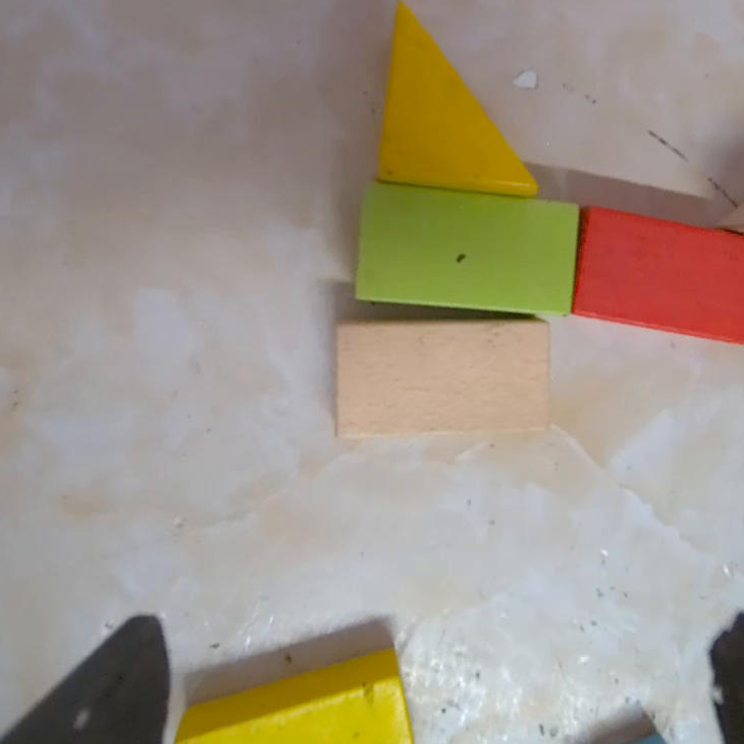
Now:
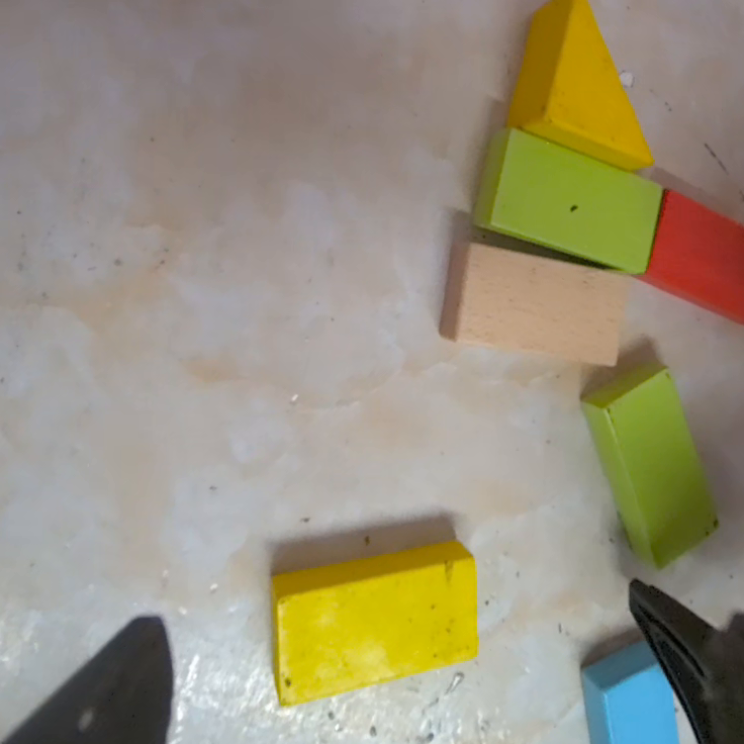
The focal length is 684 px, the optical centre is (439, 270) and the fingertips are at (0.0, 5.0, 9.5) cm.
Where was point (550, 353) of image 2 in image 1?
[459, 430]
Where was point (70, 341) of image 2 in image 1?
out of view
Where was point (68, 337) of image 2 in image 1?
out of view
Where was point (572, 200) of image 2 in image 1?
[457, 249]
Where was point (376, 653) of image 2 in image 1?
out of view
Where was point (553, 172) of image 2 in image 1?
[425, 222]
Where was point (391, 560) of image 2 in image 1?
[311, 682]
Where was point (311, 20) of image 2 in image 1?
[129, 114]
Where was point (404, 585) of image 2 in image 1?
[318, 715]
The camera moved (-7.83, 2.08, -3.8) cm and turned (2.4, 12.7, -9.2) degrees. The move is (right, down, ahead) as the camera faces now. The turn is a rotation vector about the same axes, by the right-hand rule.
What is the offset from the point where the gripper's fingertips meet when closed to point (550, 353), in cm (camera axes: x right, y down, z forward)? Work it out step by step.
Match in image 1: (459, 430)
Lens distortion: small
Corrected for the turn = (459, 430) rotated by (-2.4, -12.7, 9.2) degrees = (276, 453)
Parallax in x = 276 - 550 = -274 px
Pixels from centre = 276 - 439 = -163 px
Depth = (focal length × move right - pixels from centre × move ahead) / parallax = (684 × (-7.83) - (-163) × (-3.8)) / (-274) = (-5355.72 - 619.4) / (-274) = -5975.12 / (-274) = 21.8 cm
Right of the camera ≈ 3.5 cm
Down from the camera ≈ 2.5 cm
From the fingertips = (right, down, depth) - fingertips = (3.5, 2.5, 21.8) - (0.0, 5.0, 9.5) = (3.5, -2.5, 12.3) cm
Between the fingers? no
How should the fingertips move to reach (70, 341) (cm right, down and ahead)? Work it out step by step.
Match in image 1: out of view, so can't triangulate
Estimated depth ≈ 18.2 cm
Right of the camera = (x - centre x) × depth / focal length = (70 - 439) × 18.2 / 684 = -9.8 cm
Down from the camera = (y - centre y) × depth / focal length = (341 - 270) × 18.2 / 684 = 1.9 cm
From the fingertips = (right, down, depth) - fingertips = (-9.8, 1.9, 18.2) - (0.0, 5.0, 9.5) = (-9.8, -3.1, 8.7) cm
Between the fingers? no
